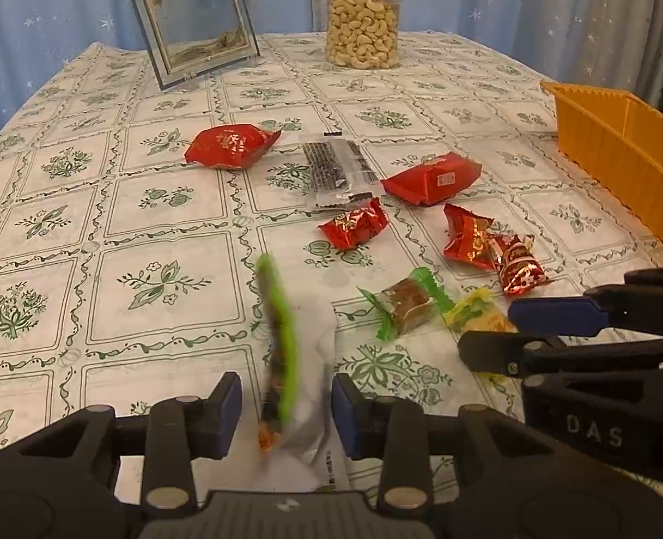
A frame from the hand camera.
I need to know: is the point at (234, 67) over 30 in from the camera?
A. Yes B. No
B
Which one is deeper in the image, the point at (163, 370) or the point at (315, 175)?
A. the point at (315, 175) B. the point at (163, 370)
A
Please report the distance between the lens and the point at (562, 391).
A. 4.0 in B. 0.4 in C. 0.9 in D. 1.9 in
A
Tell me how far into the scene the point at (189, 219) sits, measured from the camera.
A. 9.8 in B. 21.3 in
A
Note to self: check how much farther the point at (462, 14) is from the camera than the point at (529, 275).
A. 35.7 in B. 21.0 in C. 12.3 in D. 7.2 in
B
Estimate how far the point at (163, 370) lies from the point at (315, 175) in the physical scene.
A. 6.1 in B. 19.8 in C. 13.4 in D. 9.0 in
A
